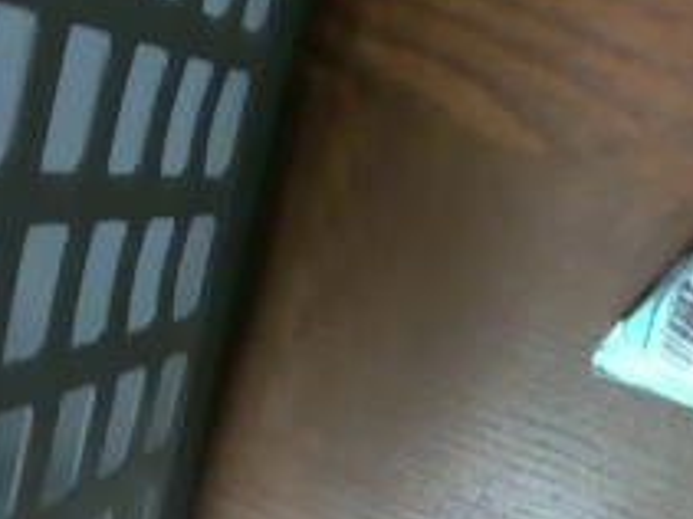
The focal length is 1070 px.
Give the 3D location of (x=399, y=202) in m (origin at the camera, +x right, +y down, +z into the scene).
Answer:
(0.016, -0.016, 0.316)

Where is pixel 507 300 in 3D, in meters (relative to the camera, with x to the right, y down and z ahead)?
(0.046, 0.011, 0.304)

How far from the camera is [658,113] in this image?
11.28 inches

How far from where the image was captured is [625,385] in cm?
29.2

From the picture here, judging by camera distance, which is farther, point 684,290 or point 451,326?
point 451,326

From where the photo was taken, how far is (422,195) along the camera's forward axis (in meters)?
0.31

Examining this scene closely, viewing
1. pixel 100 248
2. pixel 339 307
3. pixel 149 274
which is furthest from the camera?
pixel 339 307

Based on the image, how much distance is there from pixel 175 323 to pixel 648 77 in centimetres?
13.9

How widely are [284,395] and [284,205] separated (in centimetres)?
5.6

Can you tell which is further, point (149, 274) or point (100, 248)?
point (149, 274)

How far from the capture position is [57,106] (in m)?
0.20

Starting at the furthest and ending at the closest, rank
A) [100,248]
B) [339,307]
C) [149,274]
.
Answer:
[339,307], [149,274], [100,248]

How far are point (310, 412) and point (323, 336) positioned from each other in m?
0.02

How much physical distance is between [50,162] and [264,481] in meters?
0.15

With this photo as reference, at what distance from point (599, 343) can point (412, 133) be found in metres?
0.08

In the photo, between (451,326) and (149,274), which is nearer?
(149,274)

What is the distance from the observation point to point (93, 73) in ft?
0.70

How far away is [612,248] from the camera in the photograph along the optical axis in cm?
29.2

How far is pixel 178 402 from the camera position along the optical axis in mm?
298

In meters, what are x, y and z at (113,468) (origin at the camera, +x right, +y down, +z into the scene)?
(-0.053, 0.050, 0.269)

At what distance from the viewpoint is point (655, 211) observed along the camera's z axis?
287 mm

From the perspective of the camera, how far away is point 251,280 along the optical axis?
0.34m

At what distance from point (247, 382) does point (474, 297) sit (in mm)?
76
